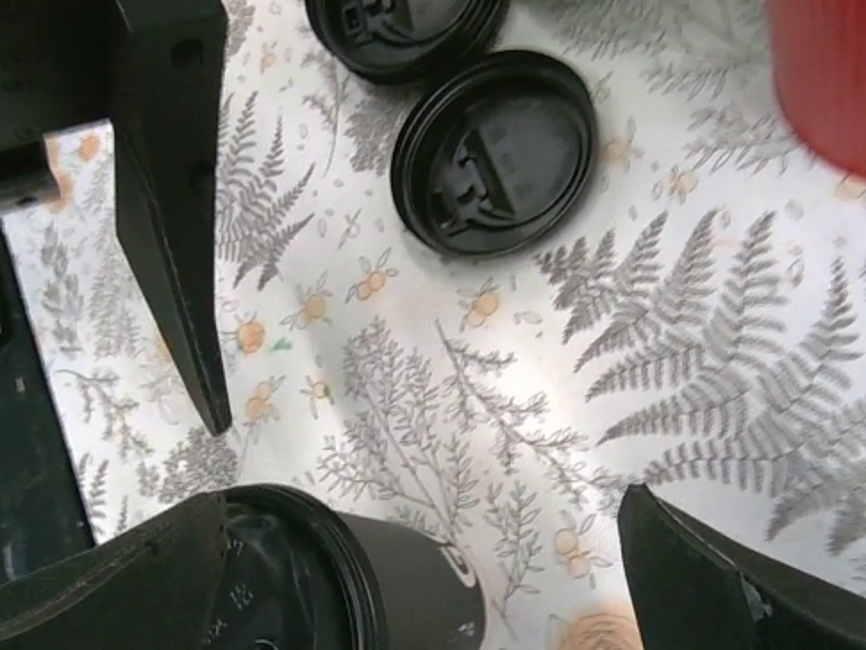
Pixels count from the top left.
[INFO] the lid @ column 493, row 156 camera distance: 30.4cm.
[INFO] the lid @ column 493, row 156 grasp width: 9.0cm.
